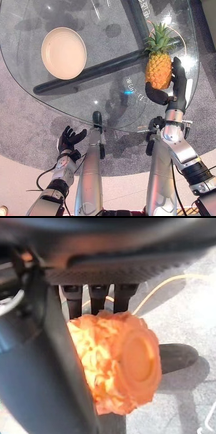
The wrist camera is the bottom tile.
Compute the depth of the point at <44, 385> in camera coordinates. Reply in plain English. It's 6.1 cm away.
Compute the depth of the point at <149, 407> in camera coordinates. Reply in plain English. It's 21.1 cm away.
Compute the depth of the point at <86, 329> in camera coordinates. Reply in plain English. It's 11.9 cm away.
